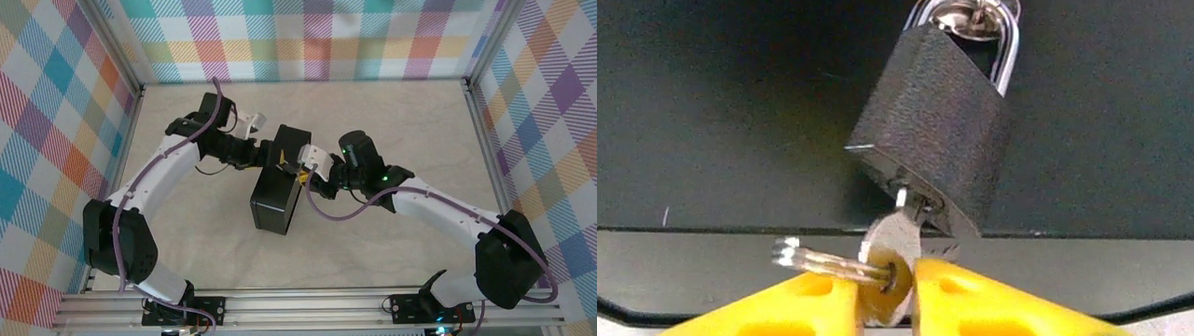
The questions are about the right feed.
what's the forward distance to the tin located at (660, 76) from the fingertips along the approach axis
About 3.8 centimeters

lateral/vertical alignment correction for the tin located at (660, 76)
Left 5.1 centimeters and up 2.4 centimeters

